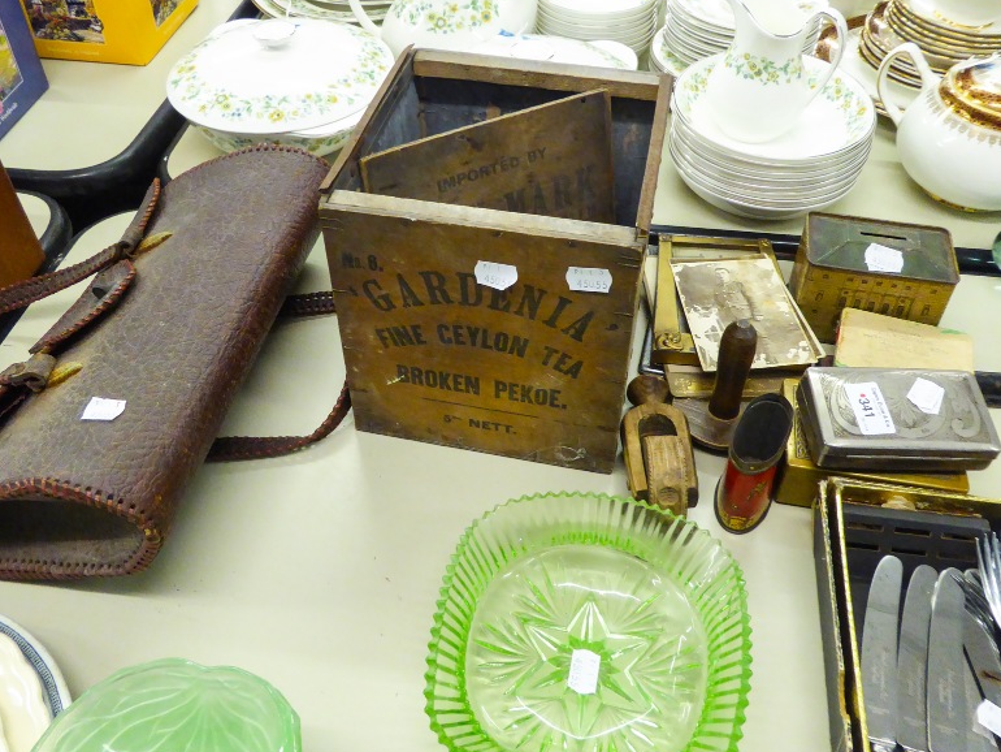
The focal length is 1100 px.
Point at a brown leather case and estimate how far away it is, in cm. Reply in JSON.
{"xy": [120, 350], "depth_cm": 79.0}
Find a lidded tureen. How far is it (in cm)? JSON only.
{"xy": [280, 81], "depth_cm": 101.4}
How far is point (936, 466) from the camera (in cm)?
76.0
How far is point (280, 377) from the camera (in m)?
0.900
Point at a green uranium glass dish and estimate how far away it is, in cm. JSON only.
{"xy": [592, 645], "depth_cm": 73.5}
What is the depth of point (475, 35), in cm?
104.7
